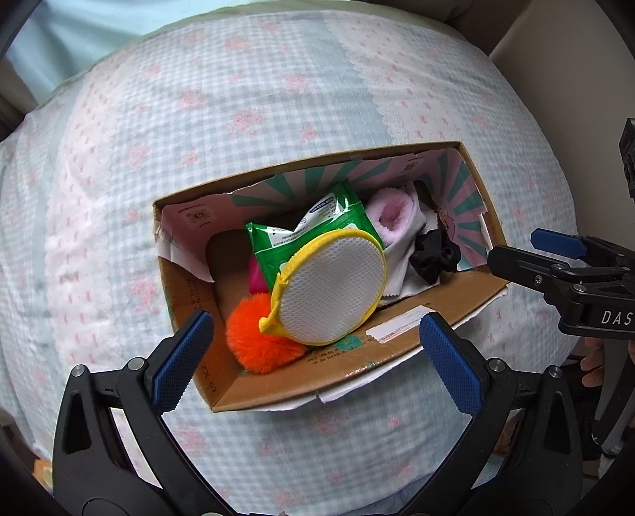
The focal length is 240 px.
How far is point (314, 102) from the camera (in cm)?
31.2
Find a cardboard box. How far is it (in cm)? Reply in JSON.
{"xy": [401, 337], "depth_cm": 18.5}
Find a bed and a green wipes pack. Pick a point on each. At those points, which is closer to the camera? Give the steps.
Bed: pixel (237, 118), depth ≈ 29.1 cm
Green wipes pack: pixel (317, 226), depth ≈ 21.1 cm
Compare the depths: 21.1 < 29.1
Answer: green wipes pack
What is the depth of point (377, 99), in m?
0.330
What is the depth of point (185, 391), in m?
0.218
